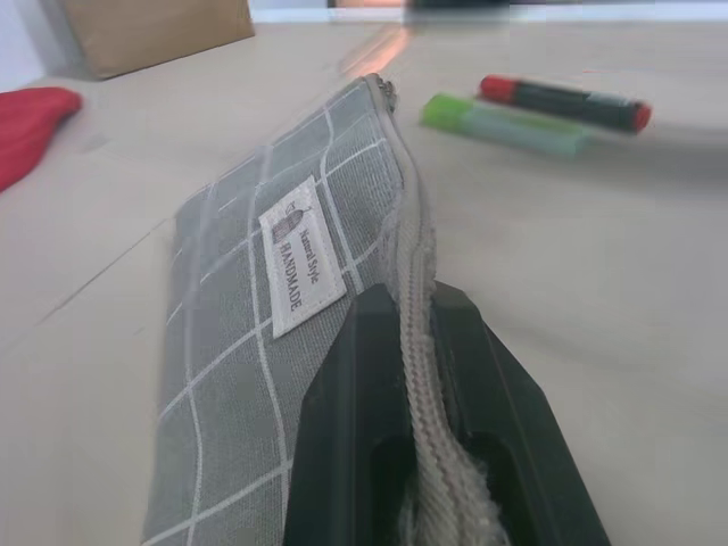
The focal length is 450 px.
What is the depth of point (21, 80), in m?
0.554
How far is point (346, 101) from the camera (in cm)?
16.7
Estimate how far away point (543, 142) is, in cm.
27.6
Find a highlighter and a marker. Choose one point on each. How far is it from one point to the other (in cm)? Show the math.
Highlighter: pixel (501, 124), depth ≈ 29.3 cm
Marker: pixel (563, 100), depth ≈ 31.2 cm
Offset across the image ≈ 5.6 cm
Depth offset = 31.2 - 29.3 = 1.9 cm
Straight-line distance = sqrt(offset across the image^2 + depth offset^2) = sqrt(5.6^2 + 1.9^2) = 5.9 cm
